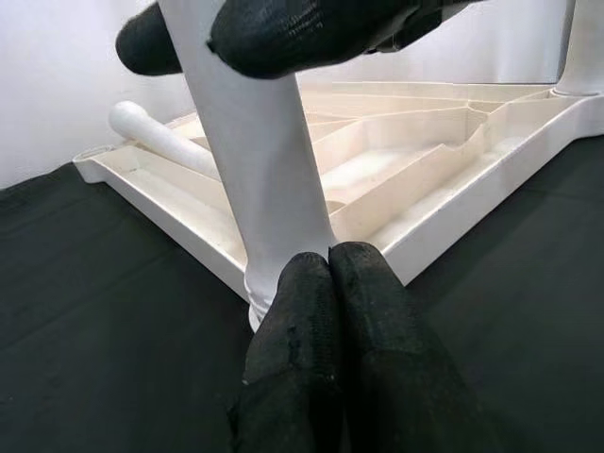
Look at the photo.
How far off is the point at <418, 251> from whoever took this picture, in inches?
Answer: about 8.0 inches
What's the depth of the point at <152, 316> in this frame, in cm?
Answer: about 23.9 centimeters
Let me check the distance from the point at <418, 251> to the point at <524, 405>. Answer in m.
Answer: about 0.084 meters
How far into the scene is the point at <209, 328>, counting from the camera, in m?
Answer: about 0.214 meters
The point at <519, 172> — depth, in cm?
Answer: about 25.6 centimeters
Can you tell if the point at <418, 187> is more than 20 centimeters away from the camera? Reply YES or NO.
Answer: YES
